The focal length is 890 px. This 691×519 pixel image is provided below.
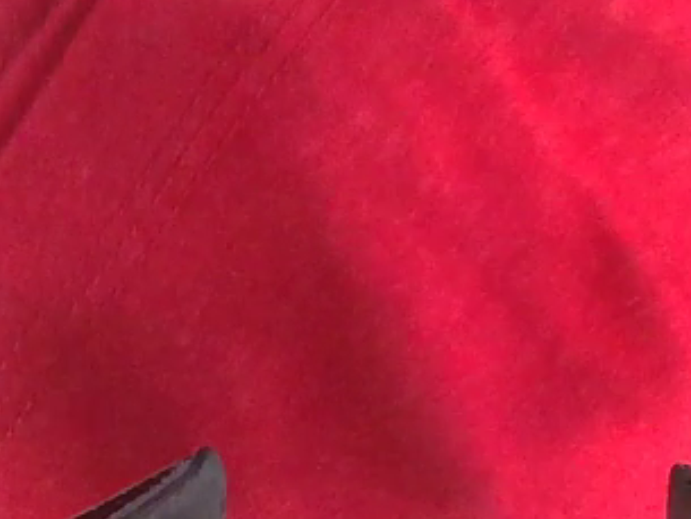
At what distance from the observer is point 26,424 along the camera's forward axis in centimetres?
15.3

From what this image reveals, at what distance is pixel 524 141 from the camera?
15.8 centimetres

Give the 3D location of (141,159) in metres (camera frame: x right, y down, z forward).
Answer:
(-0.030, -0.015, 0.142)

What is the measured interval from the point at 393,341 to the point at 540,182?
4.0 centimetres

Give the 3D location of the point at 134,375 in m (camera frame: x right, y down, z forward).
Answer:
(-0.035, 0.020, 0.155)

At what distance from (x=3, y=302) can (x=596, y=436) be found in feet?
0.395

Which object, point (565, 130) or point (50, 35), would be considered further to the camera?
point (565, 130)

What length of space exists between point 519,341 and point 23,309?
0.292 ft

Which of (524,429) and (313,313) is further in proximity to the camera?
(524,429)

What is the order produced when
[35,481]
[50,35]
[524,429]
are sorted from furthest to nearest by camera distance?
[524,429] > [35,481] > [50,35]

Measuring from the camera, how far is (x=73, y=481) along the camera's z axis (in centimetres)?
16.0

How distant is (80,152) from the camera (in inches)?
5.52

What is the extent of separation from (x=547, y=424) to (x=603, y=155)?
58mm

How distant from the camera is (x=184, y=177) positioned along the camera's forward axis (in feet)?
0.475

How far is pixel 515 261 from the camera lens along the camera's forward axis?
16.7cm

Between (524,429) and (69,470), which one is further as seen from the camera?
(524,429)

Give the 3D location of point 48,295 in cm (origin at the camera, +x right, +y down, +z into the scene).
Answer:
(-4.6, 0.6, 14.6)

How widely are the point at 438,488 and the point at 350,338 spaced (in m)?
0.043

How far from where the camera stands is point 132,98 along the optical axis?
0.139 m

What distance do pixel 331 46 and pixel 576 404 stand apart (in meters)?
0.091

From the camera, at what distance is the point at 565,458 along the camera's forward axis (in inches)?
7.43

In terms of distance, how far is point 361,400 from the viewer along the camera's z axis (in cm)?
16.9

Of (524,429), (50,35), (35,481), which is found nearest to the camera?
(50,35)
